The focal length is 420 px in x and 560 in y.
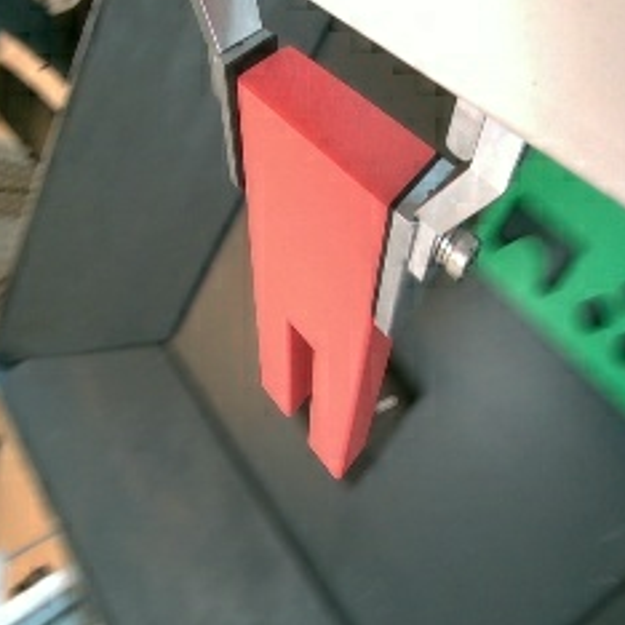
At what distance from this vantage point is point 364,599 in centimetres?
49.0

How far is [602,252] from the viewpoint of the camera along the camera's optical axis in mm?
332

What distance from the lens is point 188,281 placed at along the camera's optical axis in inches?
22.27

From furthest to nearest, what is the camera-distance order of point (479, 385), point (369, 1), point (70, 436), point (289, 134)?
point (70, 436)
point (479, 385)
point (289, 134)
point (369, 1)

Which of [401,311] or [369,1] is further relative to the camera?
[401,311]

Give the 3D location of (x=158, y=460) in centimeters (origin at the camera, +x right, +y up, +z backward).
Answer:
(-20.3, -14.7, -54.2)

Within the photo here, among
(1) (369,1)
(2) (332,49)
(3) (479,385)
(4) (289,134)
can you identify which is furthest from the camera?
(2) (332,49)

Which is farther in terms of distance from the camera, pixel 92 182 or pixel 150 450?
pixel 150 450

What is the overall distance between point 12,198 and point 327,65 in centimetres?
126.9

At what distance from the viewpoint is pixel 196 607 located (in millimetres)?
485

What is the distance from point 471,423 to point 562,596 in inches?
5.62

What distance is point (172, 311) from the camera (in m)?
0.580

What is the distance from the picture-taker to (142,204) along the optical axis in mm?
515

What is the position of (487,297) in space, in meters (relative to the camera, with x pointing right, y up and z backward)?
(0.173, 0.011, -0.416)

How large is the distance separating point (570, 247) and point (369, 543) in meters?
0.314

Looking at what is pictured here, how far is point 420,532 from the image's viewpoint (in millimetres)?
457

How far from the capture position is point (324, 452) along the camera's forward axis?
22.7 cm

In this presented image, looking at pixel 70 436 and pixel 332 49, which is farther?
pixel 70 436

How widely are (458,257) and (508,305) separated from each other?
0.341 m

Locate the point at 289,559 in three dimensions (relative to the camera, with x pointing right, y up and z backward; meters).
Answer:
(-0.028, -0.229, -0.513)

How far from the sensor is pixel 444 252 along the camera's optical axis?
106mm

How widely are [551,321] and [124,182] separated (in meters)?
0.472

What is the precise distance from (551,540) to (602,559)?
0.130ft
